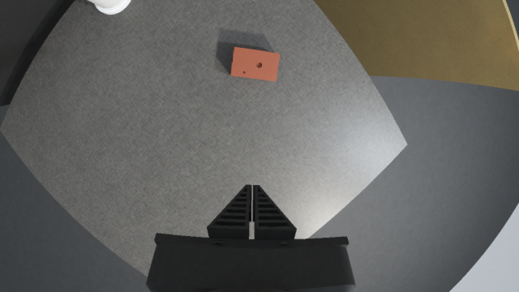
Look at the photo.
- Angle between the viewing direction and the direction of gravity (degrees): 18 deg
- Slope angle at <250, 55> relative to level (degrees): 0 deg
